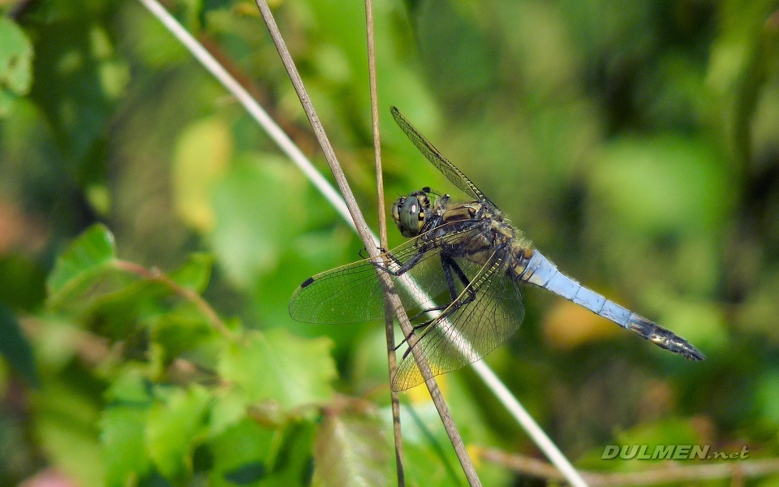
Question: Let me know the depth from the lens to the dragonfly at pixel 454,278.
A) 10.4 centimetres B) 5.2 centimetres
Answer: A)

